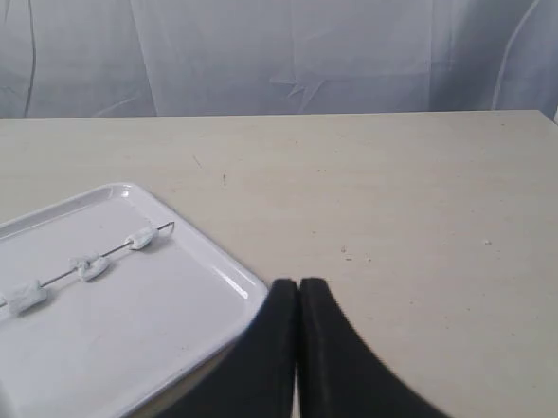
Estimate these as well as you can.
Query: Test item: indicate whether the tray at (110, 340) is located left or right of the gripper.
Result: From what I can see, left.
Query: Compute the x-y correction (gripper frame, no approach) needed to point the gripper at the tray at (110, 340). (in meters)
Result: It's 0.13 meters left and 0.15 meters down.
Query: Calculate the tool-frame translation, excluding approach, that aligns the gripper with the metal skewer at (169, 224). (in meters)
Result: Shift 0.12 meters left and 0.12 meters down.
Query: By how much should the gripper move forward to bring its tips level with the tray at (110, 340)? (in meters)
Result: 0.18 meters ahead.
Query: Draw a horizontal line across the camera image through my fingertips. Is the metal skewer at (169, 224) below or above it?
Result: In the camera image, the metal skewer at (169, 224) is above the fingertips.
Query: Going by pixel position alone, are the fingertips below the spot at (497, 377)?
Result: No.
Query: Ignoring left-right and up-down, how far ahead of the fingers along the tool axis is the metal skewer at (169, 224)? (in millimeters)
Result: Something like 307 millimeters.
